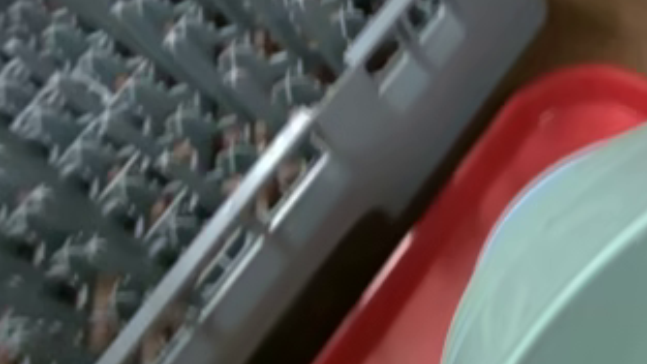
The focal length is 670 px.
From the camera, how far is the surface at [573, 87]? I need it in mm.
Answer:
351 mm, roughly.
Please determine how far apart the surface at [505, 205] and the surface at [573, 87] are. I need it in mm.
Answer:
About 76 mm, straight-line.
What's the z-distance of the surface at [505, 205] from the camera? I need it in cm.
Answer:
Around 34 cm.
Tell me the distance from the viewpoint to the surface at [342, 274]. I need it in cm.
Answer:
I'd say 36 cm.
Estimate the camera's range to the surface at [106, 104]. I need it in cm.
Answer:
Its depth is about 47 cm.
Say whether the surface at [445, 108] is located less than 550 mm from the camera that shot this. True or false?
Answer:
True
